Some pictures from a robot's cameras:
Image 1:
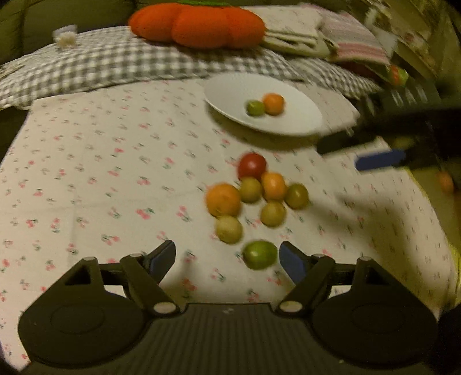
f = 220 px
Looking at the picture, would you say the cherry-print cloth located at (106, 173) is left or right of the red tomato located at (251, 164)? left
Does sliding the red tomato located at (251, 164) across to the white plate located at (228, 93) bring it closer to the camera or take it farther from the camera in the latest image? farther
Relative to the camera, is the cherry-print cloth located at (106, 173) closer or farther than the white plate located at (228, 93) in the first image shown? closer
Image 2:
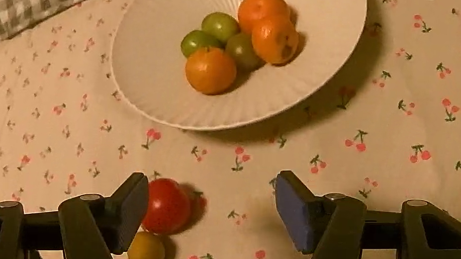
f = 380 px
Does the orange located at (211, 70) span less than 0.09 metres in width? Yes
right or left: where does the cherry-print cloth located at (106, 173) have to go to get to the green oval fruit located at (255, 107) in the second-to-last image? right
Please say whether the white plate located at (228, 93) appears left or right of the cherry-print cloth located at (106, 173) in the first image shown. right
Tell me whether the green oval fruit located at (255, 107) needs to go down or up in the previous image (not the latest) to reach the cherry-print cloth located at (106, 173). down
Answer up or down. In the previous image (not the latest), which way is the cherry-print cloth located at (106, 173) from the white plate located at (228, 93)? down
